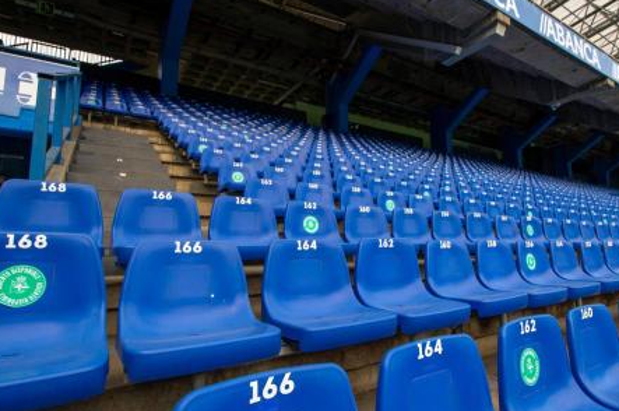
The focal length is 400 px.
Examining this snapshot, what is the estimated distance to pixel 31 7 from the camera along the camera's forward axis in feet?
33.4

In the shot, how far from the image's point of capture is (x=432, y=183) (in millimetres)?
6003

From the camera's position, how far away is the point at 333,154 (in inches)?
285

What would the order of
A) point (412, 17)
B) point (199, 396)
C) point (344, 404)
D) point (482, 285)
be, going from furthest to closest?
point (412, 17), point (482, 285), point (344, 404), point (199, 396)

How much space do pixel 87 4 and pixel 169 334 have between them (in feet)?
36.4

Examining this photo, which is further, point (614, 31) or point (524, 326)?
point (614, 31)

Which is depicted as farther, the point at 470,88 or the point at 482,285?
the point at 470,88

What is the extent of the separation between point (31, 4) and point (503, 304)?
11.9 metres

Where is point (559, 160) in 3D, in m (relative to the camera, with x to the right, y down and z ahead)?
(11.31, -2.05, 16.87)

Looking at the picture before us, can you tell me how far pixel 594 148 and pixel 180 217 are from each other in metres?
20.9

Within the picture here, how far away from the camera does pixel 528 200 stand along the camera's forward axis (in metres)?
6.59

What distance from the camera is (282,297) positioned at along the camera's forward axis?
1833 millimetres

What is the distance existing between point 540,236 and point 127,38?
38.9 feet

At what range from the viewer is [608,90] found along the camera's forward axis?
9245 mm

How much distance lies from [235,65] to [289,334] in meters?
13.1

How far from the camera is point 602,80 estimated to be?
348 inches

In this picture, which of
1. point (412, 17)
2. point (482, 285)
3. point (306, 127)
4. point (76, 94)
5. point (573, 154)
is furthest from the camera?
point (573, 154)

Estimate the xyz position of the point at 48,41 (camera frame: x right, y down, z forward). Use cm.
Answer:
(-698, -446, 1206)

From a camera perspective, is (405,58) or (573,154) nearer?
(405,58)

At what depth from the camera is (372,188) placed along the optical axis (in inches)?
185

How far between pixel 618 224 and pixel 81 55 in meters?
15.9

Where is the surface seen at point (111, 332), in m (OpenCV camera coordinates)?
(-0.79, 0.52, 1.76)

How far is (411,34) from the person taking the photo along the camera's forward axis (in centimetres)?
883
